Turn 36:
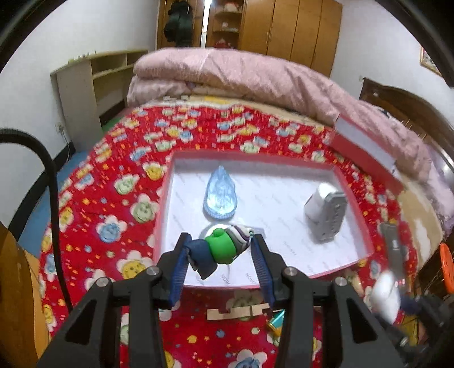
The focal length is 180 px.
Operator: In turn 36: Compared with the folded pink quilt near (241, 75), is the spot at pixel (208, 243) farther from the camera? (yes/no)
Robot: no
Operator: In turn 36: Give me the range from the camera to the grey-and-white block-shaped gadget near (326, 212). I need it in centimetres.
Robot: 18.8
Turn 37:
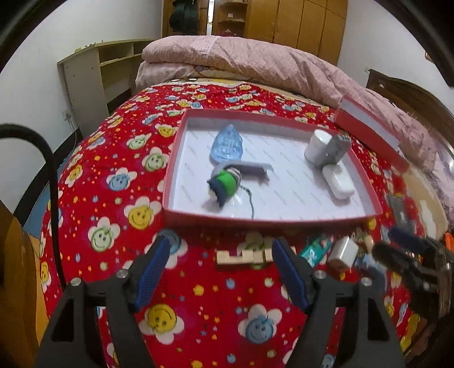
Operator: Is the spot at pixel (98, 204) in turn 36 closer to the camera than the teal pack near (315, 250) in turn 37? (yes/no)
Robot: no
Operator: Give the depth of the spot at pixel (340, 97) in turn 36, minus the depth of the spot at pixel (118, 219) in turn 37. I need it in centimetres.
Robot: 40.6
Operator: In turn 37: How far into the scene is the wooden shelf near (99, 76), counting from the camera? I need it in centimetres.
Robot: 75.5
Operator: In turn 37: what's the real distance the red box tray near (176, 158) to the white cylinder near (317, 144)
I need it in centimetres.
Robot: 19.6
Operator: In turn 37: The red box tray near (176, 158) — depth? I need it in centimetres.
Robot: 19.6
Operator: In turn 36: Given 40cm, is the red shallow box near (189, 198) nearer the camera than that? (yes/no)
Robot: yes
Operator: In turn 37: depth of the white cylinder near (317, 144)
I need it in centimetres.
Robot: 21.5
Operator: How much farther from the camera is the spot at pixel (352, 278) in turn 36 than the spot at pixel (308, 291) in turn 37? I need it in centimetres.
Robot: 10.9
